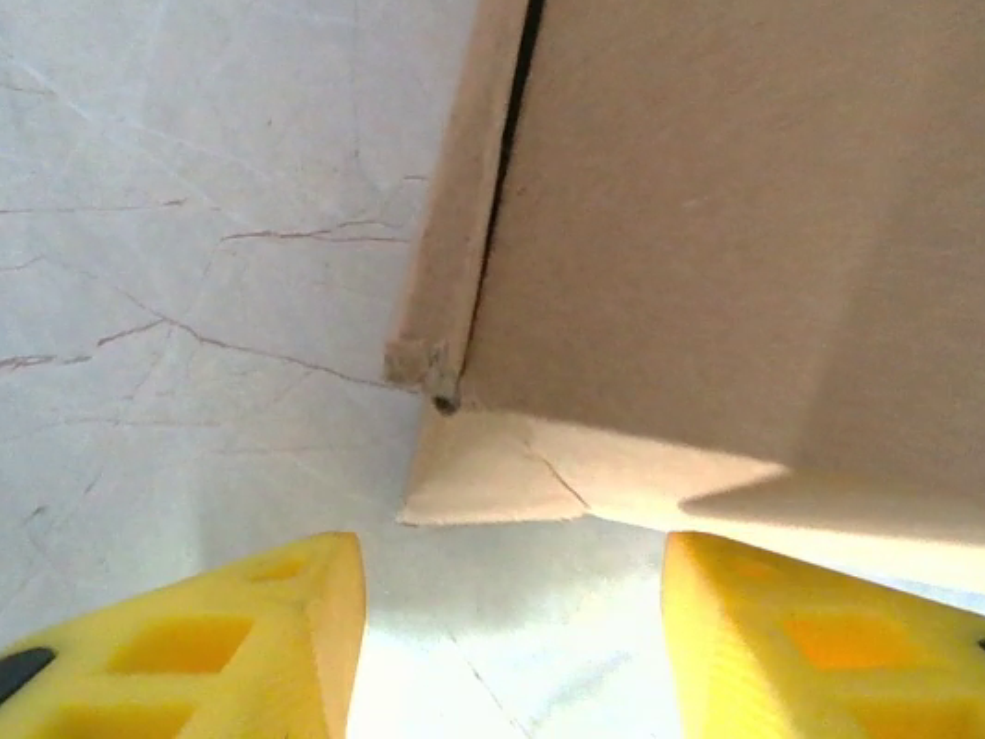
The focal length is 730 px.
Tell the distance of the fingers tips to the cardboard near (786, 305). Measure in millimetres. Just the number.
52
